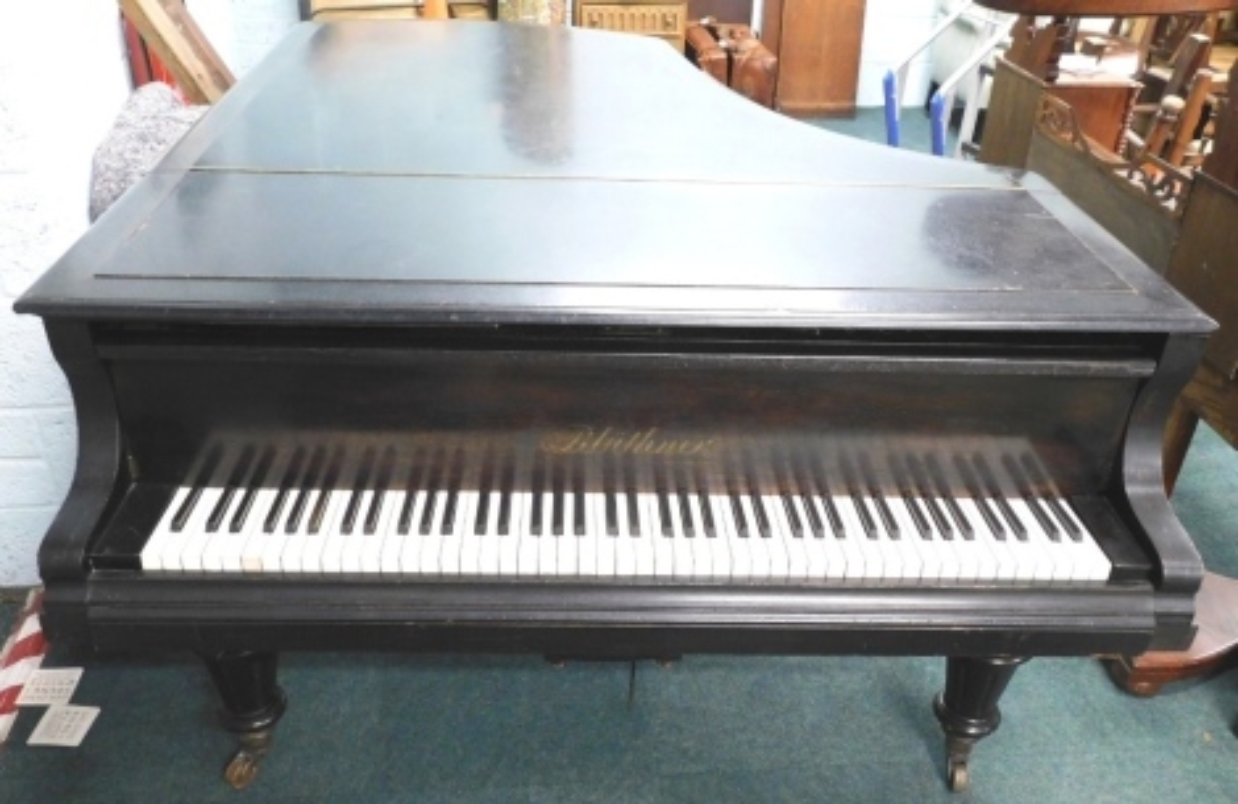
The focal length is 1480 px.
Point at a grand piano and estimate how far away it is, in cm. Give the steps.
Location: (596, 380)
Endpoints: (17, 307), (1155, 423)
Size in pixels = √((1155 - 17)² + (423 - 307)²) = 1144 px
Real size ≈ 133.8 cm
Depth = focal length × real size / size in pixels = 1480 × 133.8 / 1144 = 173.1 cm
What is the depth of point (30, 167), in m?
2.218
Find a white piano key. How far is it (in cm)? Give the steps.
Location: (196, 528)
Endpoints: (180, 570), (227, 454)
Size in pixels = √((227 - 180)² + (570 - 454)²) = 125 px
Real size ≈ 14.1 cm
Depth = focal length × real size / size in pixels = 1480 × 14.1 / 125 = 166.9 cm
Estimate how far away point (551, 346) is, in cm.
168.7
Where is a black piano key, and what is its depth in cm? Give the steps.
Location: (196, 488)
Endpoints: (172, 531), (219, 446)
Size in pixels = √((219 - 172)² + (531 - 446)²) = 97 px
Real size ≈ 11.4 cm
Depth = focal length × real size / size in pixels = 1480 × 11.4 / 97 = 173.9 cm
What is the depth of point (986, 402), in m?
1.734
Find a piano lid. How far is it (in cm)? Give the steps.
Location: (567, 201)
Endpoints: (146, 180), (1199, 317)
Size in pixels = √((1199 - 146)² + (317 - 180)²) = 1062 px
Real size ≈ 138.7 cm
Depth = focal length × real size / size in pixels = 1480 × 138.7 / 1062 = 193.3 cm
